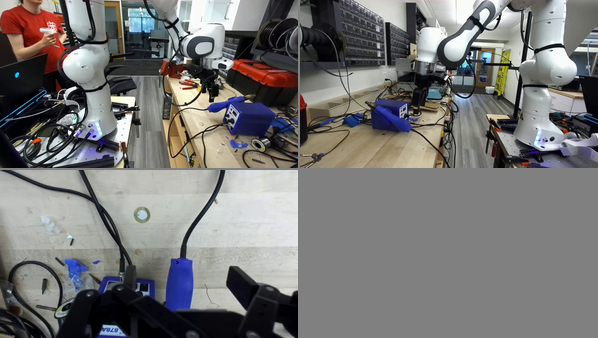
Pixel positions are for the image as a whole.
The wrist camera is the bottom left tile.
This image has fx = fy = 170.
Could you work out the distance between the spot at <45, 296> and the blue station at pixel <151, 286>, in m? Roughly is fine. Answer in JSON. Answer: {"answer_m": 0.23}
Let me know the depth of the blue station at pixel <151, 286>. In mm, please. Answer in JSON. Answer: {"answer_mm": 318}
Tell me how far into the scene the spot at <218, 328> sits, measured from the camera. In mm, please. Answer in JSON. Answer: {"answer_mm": 84}
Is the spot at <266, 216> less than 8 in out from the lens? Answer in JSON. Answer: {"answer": false}
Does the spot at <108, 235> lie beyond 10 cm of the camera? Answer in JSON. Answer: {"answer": true}
